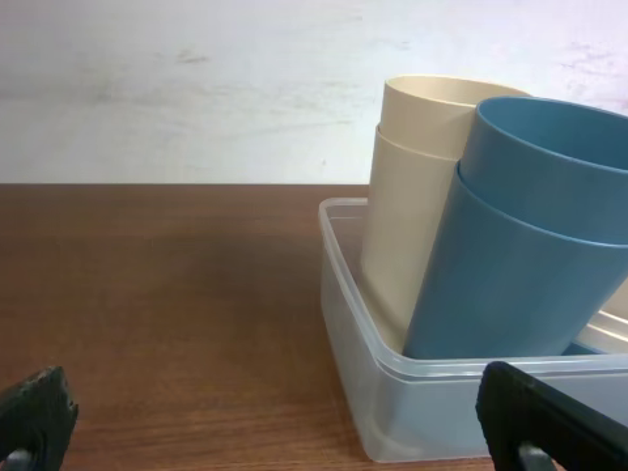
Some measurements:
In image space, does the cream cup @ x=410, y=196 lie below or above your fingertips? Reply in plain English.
The cream cup @ x=410, y=196 appears above the fingertips in the photo.
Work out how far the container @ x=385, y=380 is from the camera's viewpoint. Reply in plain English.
The estimated depth of the container @ x=385, y=380 from the camera is 21.8 cm.
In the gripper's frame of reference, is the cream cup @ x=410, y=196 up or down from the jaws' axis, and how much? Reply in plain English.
The up/down move of the end effector in its own frame that lines it up with the cream cup @ x=410, y=196 is 2.0 cm down.
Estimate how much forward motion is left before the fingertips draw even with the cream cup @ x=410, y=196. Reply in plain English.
To be level with the cream cup @ x=410, y=196, the gripper must still advance 17.3 cm.
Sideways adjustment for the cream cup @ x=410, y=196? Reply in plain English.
For the fingers to line up with the cream cup @ x=410, y=196, the hand should shift 7.9 cm to the right.
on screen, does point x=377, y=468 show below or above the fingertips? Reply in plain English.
Point x=377, y=468 appears below the fingertips in the frame.
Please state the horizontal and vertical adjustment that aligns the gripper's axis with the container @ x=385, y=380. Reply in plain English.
The alignment correction needed for the container @ x=385, y=380 in the end effector's frame is 5.4 cm to the right and 9.0 cm down.
